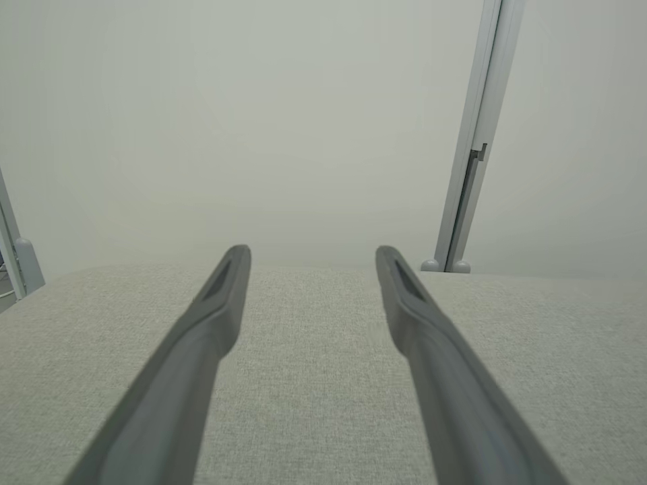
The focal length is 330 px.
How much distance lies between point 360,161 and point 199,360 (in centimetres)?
64.4

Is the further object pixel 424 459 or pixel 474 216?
pixel 474 216

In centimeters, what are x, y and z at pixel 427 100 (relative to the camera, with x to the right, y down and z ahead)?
(19.9, -27.4, 62.0)

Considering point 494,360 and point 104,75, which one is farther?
point 104,75

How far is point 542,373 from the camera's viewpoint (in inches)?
10.92

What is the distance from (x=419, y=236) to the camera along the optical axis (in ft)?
2.428

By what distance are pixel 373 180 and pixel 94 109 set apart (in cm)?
59.5

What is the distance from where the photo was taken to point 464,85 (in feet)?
1.988

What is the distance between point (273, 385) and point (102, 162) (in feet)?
2.249

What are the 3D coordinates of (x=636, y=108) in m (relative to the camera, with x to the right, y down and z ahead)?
(0.607, -0.260, 0.606)

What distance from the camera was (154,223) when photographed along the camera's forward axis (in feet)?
2.484

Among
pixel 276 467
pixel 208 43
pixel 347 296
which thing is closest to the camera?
pixel 276 467

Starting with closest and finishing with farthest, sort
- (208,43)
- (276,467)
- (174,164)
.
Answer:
1. (276,467)
2. (208,43)
3. (174,164)

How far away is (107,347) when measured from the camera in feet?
0.982

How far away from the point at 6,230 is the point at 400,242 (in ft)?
3.198

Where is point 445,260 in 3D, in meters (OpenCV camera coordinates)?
(0.286, 0.041, 0.771)

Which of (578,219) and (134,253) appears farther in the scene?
(134,253)

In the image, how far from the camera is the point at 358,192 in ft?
2.308

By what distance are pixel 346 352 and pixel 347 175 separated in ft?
1.510

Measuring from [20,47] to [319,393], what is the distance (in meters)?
0.855

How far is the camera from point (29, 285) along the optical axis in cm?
86.7

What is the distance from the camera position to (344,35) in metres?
0.580

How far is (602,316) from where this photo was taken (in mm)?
362
